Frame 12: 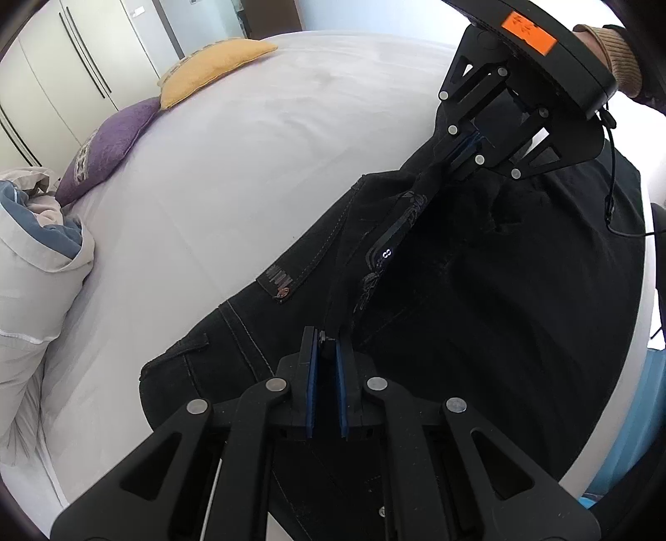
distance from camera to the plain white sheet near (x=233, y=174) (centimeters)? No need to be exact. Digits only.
29

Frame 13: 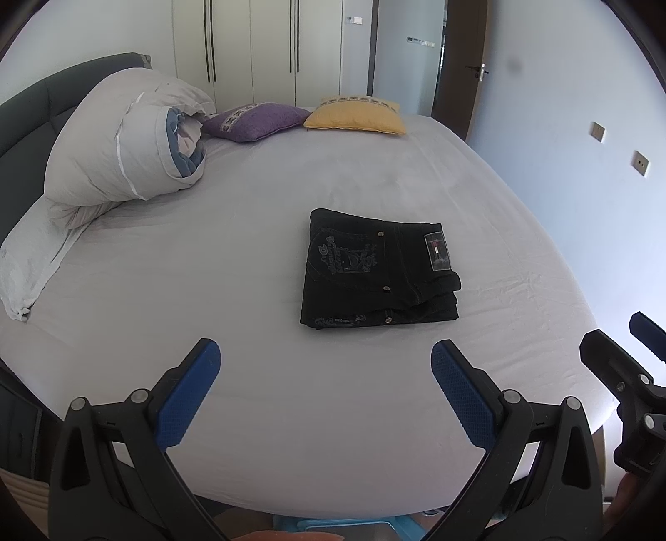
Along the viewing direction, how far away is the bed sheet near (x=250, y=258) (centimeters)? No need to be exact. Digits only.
45

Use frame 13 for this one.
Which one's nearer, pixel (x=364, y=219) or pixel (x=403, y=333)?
pixel (x=403, y=333)

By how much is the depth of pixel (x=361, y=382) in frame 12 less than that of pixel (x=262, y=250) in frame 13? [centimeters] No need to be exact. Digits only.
38

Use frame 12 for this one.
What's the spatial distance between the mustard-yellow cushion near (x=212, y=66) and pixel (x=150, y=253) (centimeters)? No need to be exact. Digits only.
66

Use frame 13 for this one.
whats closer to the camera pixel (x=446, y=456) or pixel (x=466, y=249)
pixel (x=446, y=456)

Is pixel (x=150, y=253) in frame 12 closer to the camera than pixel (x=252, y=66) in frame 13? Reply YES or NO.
YES

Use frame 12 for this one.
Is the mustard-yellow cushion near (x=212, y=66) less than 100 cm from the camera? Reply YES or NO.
YES

